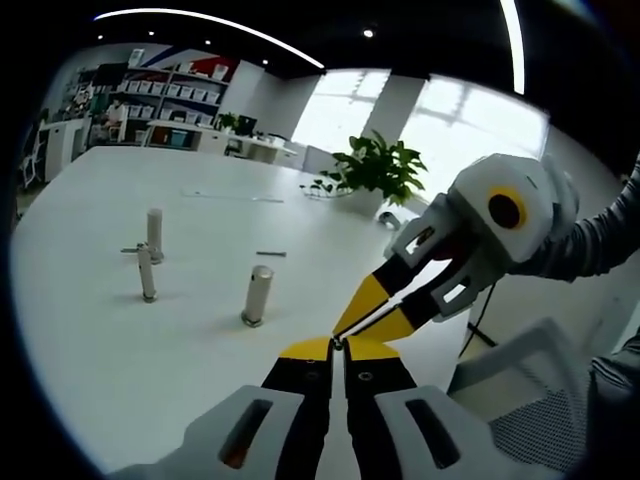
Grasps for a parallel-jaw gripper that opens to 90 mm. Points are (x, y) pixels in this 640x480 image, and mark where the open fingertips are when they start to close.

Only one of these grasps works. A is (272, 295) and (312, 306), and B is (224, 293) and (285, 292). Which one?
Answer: B

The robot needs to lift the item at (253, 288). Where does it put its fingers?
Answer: [[236, 289], [277, 301]]

